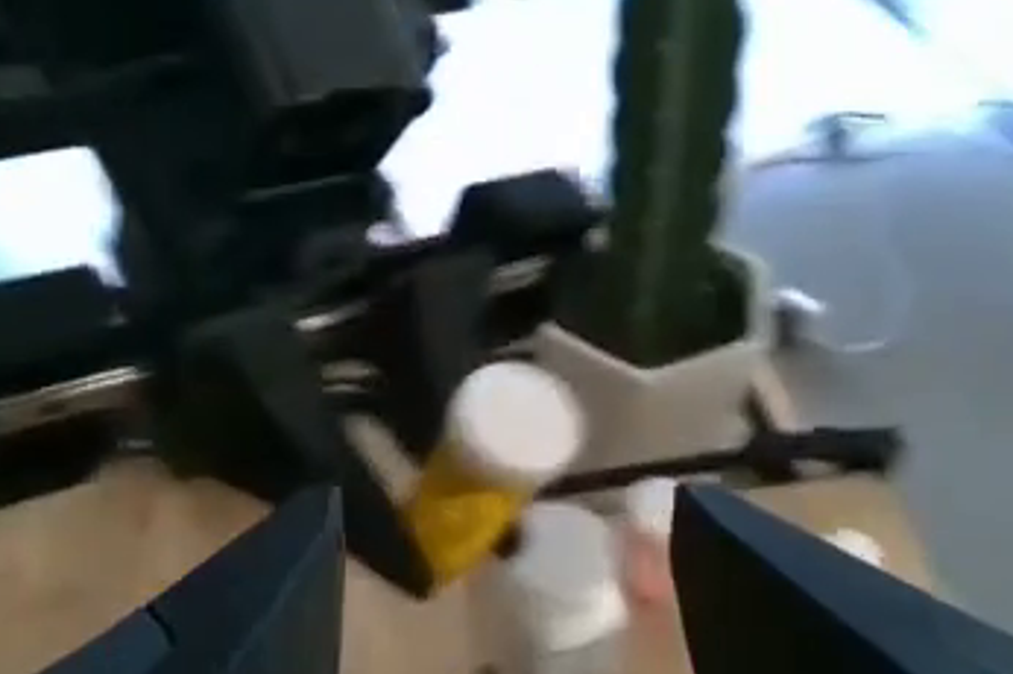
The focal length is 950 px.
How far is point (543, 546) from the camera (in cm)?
34.3
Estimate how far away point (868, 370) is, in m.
1.78
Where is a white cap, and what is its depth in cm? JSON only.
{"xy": [516, 417], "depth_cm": 23.2}
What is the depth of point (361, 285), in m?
0.25
